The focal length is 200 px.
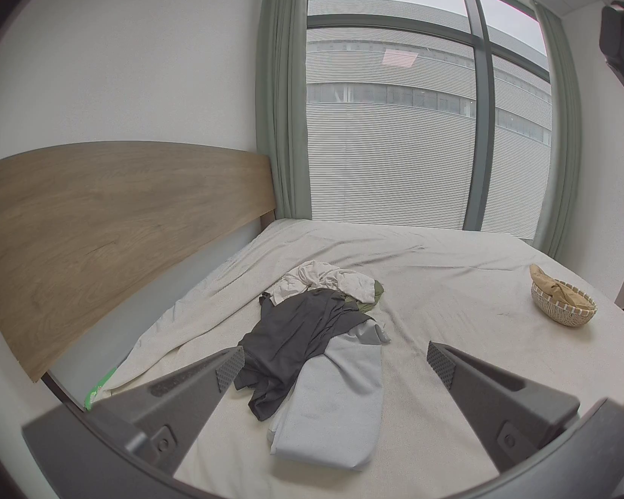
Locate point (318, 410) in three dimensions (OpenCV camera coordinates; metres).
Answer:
(0.006, 0.254, 0.255)

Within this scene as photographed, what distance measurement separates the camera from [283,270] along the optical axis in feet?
2.386

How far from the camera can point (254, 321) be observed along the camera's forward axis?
485mm

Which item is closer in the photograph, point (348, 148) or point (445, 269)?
point (445, 269)

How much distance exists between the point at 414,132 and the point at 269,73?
1112 mm

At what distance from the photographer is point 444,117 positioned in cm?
109.7

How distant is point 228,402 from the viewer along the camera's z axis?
0.280 m

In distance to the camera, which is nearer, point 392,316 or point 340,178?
point 392,316

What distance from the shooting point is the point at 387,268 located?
72.6cm

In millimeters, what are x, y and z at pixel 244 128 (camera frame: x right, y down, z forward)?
(-430, -744, 1065)

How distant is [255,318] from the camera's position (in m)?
0.495

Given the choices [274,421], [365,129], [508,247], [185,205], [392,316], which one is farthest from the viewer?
[365,129]

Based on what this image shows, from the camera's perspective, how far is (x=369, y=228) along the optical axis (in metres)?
1.232

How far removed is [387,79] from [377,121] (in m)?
0.353

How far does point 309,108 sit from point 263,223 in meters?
0.922

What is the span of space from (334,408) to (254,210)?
3.443 ft

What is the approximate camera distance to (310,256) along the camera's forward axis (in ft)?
2.717

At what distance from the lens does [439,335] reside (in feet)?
1.326

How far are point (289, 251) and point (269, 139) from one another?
86.1cm

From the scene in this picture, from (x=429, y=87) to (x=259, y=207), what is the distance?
152.5 centimetres

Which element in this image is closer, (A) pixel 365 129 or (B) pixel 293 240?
(B) pixel 293 240

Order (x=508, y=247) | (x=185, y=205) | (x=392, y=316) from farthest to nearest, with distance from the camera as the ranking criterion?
(x=508, y=247), (x=185, y=205), (x=392, y=316)

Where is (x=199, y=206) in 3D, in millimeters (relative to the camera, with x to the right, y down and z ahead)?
(-432, -163, 687)
